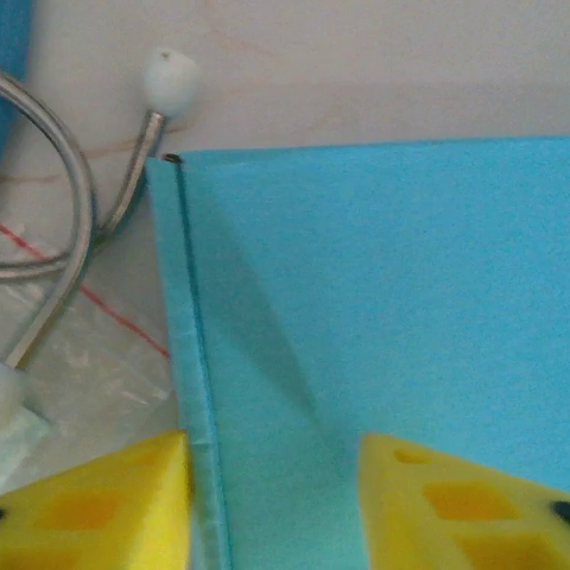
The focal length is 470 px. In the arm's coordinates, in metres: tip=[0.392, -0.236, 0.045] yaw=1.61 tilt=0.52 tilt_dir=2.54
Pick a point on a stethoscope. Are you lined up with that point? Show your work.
Stethoscope: at (170, 76)
Where the gripper would land: (278, 458)
Gap right in the picture ≈ -0.018 m
Gap up in the picture ≈ 0.083 m
Picture right, in the arm's axes = (cos(yaw), sin(yaw)) = (cos(1.61), sin(1.61)) = (-0.039, 0.999)
Picture up, in the arm's axes = (-sin(yaw), cos(yaw)) = (-0.999, -0.039)
Move = gap right * picture right + gap up * picture up = -0.018 * (-0.039, 0.999) + 0.083 * (-0.999, -0.039) = (-0.082, -0.021) m
Goal = tip + move = (0.392, -0.236) + (-0.082, -0.021) = (0.310, -0.257) m
Length of the move = sqrt((-0.082)^2 + (-0.021)^2) = 0.085 m
Lined up (within 0.02 m)? 0.085 >= 0.02, so no
